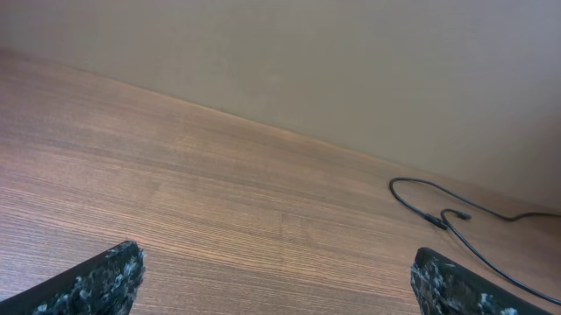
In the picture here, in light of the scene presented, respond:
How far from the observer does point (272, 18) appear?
52.9cm

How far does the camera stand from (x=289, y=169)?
0.50 metres

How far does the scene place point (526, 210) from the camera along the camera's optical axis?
2.323ft

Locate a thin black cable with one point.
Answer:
(436, 222)

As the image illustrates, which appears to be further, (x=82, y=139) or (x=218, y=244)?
(x=82, y=139)

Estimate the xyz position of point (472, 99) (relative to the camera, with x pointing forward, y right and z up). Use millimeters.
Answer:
(619, 422, 130)

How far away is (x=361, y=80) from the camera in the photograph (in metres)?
0.59

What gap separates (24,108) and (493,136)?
0.91m

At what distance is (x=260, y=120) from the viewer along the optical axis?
631 mm

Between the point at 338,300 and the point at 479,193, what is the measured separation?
0.59 metres

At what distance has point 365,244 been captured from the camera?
1.291 feet

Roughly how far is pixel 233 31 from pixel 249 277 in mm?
444

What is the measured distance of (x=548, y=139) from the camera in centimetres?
67.4

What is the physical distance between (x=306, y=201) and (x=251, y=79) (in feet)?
0.96

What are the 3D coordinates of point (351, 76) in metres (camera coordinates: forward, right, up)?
(0.588, 0.147, 0.170)

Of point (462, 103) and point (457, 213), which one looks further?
point (462, 103)

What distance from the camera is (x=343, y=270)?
0.34 metres

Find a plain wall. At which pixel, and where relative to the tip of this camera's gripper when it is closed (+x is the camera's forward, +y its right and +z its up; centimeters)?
(351, 61), offset (47.7, 14.2, 22.9)

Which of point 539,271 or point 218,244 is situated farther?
point 539,271
